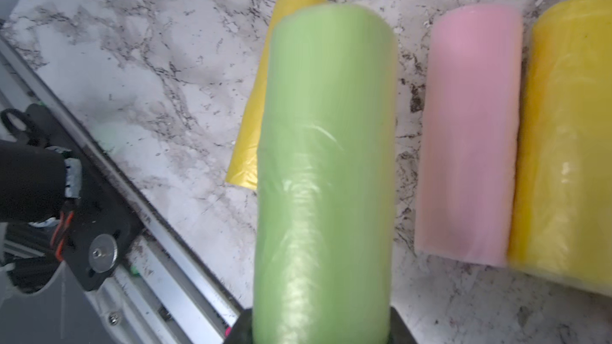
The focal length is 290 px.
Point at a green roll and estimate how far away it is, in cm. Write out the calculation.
Position in the image: (327, 139)
Edges: (259, 211), (393, 216)
Size in the image = sqrt((393 - 259)^2 + (216 - 211)^2) = 134 px
Real size ≈ 4.1 cm
Depth = focal length * real size / size in the image = 290 * 4.1 / 134 = 8.9 cm
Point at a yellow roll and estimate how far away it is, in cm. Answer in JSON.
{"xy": [576, 241], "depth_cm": 12.6}
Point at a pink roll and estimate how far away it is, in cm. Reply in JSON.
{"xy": [473, 81], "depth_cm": 15.2}
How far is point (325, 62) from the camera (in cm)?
8.8
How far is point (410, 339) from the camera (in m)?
0.08
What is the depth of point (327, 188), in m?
0.08
